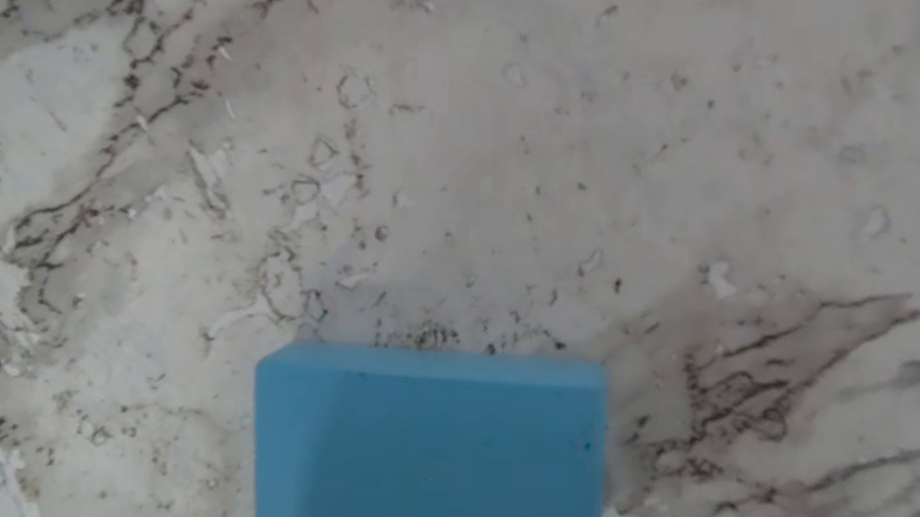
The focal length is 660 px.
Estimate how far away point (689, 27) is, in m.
0.110
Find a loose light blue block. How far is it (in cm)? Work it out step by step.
Position in the image: (431, 454)
Edge pixels: (255, 442), (605, 465)
Span in the image = √((605 − 255)² + (465 − 442)²) = 351 px
Physical span ≈ 5.5 cm
Depth = focal length × physical span / span in the image = 660 × 5.5 / 351 = 10.3 cm
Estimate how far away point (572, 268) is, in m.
0.115
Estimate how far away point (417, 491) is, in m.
0.101
